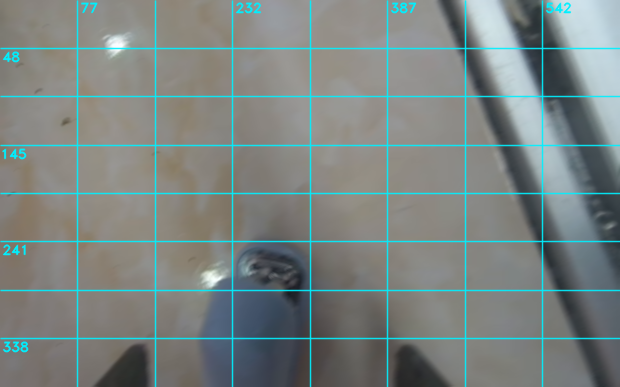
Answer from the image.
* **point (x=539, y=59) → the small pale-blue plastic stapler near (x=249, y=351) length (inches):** 4.3
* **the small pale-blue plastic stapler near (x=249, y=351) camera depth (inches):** 3.7
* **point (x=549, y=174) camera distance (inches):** 4.4
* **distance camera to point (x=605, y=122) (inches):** 4.2
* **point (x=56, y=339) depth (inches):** 6.4
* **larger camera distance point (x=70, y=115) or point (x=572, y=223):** point (x=70, y=115)
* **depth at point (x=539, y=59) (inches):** 4.2
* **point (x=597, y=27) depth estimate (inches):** 4.0
